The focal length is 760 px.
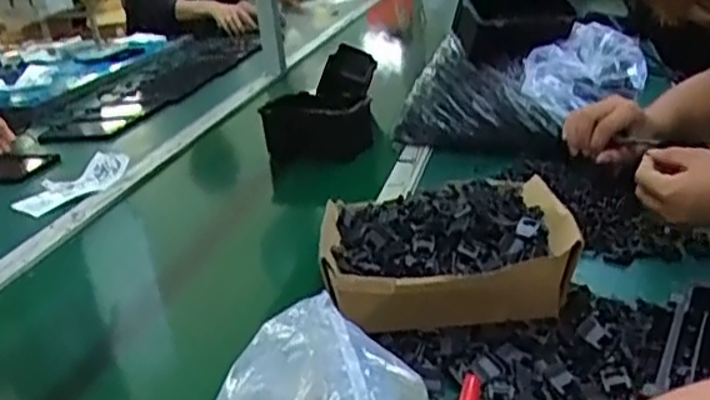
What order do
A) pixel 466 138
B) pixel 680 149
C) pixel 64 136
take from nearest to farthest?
pixel 680 149 < pixel 466 138 < pixel 64 136

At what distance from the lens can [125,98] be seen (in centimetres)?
161.9

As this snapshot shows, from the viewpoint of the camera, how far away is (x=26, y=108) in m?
1.61

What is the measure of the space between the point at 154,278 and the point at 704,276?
6.067ft

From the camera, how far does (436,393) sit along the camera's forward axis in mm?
602

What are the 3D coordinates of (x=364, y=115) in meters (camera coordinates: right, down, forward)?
(0.015, -0.131, 1.178)

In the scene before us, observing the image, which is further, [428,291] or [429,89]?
[429,89]

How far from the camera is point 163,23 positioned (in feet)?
7.14

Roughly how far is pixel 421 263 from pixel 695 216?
296 mm

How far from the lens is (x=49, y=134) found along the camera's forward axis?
141.0 cm

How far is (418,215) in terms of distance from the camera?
0.76 meters

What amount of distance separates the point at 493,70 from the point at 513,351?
512mm

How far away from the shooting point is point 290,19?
2.53 metres

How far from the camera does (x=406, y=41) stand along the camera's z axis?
268.2cm

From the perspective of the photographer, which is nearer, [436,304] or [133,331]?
[436,304]

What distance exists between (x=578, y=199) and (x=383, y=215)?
22.5cm

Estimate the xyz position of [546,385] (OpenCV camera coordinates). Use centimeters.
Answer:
(14.5, 14.1, 57.4)

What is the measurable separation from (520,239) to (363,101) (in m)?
0.56

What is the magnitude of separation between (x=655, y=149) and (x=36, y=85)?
1361 millimetres

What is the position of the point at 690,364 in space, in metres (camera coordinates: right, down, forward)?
(0.223, 0.109, 0.504)

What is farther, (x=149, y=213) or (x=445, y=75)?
(x=149, y=213)

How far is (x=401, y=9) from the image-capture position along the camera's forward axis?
8.602ft

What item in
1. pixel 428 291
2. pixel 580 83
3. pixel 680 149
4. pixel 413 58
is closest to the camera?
pixel 428 291
